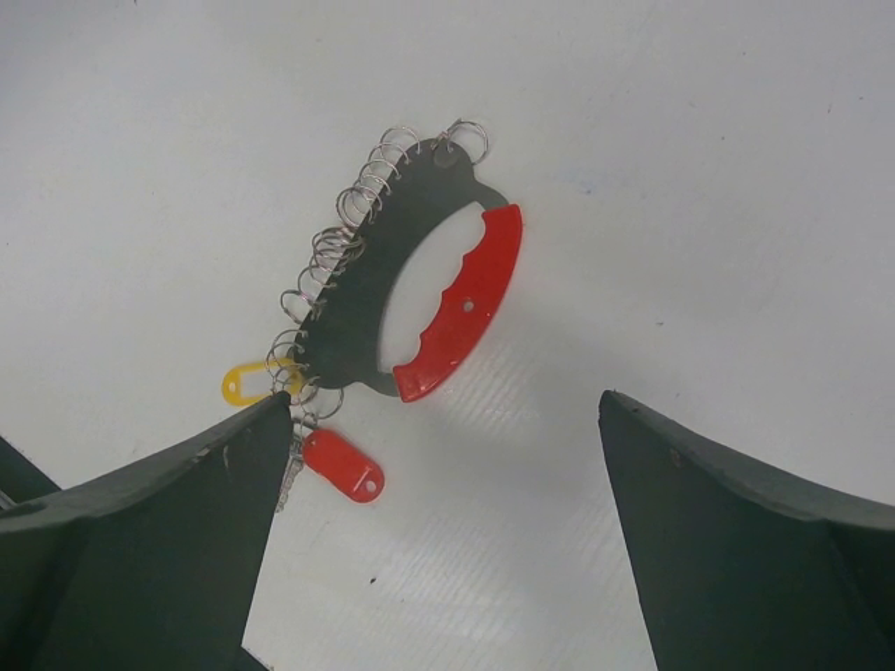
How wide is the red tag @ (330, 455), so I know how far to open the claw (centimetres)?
Around 2.2 centimetres.
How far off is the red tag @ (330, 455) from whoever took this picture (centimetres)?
Around 28.6 centimetres.
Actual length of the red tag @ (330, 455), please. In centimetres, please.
Around 4.8 centimetres.
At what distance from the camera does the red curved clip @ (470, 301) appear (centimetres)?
Around 28.6 centimetres.
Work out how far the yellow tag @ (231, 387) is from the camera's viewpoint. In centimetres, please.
Around 30.3 centimetres.
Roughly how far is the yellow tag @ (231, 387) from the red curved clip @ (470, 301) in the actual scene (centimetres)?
Around 14.1 centimetres.
